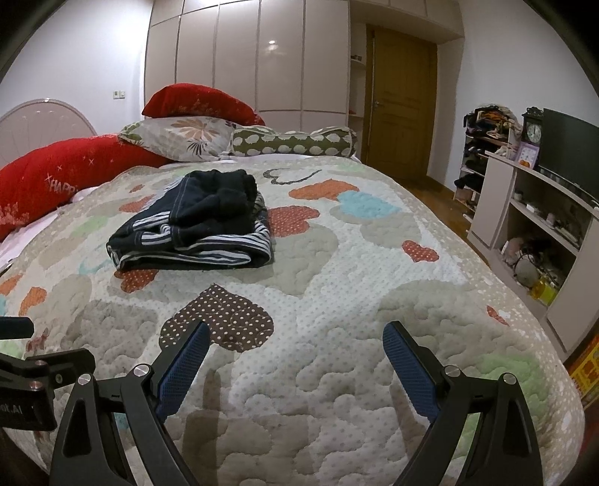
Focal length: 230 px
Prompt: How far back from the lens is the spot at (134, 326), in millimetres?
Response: 137

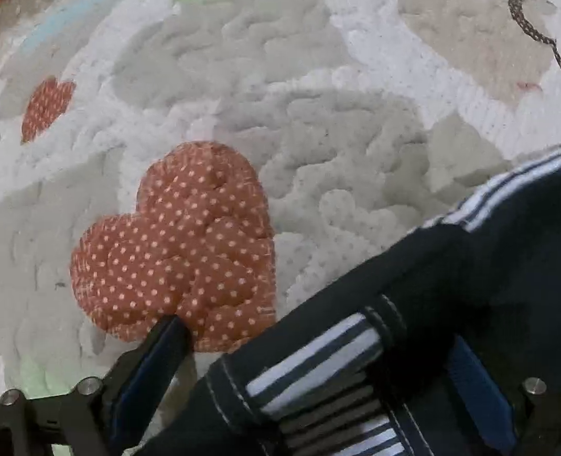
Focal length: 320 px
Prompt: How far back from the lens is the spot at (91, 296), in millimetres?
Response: 117

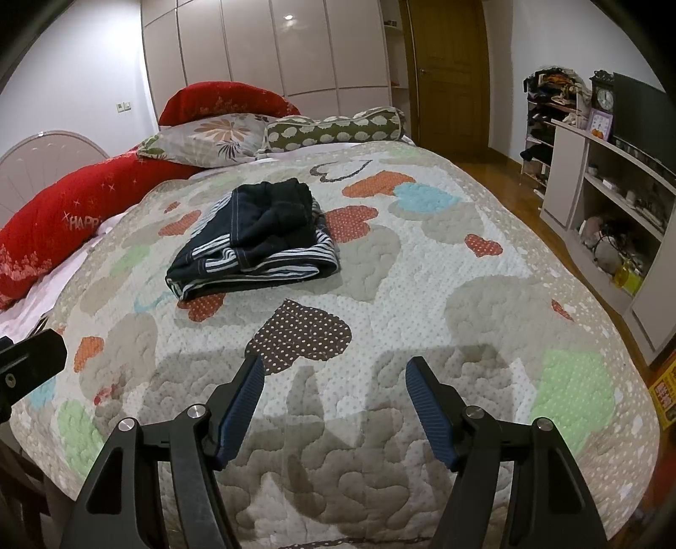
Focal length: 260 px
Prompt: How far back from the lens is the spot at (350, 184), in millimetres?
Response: 399

